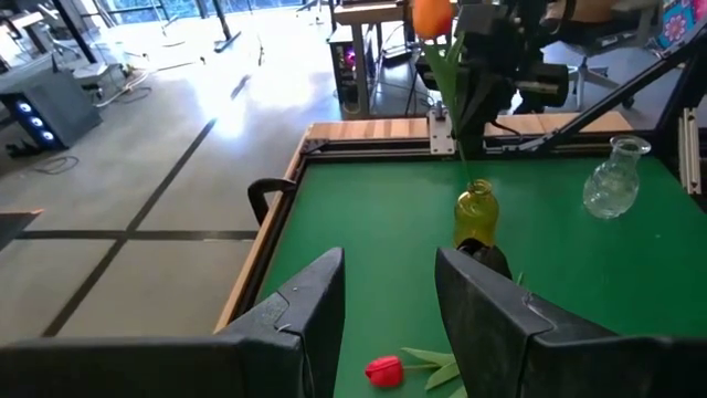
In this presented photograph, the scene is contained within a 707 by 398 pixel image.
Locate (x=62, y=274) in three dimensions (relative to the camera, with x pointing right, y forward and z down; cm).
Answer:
(-152.8, 183.4, 37.3)

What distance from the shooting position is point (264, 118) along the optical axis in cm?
287.1

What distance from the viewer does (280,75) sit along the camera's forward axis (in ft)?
11.362

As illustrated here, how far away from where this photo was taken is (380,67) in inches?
113.23

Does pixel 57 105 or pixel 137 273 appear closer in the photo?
pixel 137 273

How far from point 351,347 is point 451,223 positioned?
11.03 inches

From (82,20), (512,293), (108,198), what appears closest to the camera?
(512,293)

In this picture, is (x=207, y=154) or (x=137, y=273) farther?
(x=207, y=154)

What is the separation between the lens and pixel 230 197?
2.160 meters

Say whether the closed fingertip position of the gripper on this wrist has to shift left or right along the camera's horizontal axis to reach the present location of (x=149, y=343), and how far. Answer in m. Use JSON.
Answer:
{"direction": "left", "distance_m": 0.031}

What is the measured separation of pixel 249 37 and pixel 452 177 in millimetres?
4522

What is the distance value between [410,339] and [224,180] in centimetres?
206.4

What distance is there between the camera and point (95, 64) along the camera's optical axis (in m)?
3.838

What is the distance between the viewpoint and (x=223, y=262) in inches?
69.59

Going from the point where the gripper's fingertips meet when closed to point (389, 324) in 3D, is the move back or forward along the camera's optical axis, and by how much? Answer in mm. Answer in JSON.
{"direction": "forward", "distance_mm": 397}

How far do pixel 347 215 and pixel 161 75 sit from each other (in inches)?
161.05

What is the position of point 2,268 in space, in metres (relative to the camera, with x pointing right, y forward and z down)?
(-1.918, 1.919, 0.353)

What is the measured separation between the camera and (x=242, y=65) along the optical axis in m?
3.776

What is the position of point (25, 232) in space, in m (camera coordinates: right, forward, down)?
(-1.994, 2.130, 0.181)

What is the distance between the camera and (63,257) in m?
1.934

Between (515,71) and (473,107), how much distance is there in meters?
0.060

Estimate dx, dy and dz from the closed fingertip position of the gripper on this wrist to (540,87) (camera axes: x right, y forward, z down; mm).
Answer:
(196, 291, -148)

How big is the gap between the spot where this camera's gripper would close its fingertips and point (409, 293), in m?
0.452

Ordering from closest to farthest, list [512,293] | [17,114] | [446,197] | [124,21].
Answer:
[512,293], [446,197], [17,114], [124,21]

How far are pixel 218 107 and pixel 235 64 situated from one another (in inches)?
37.61

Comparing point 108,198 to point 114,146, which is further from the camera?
point 114,146

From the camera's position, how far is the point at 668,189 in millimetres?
636
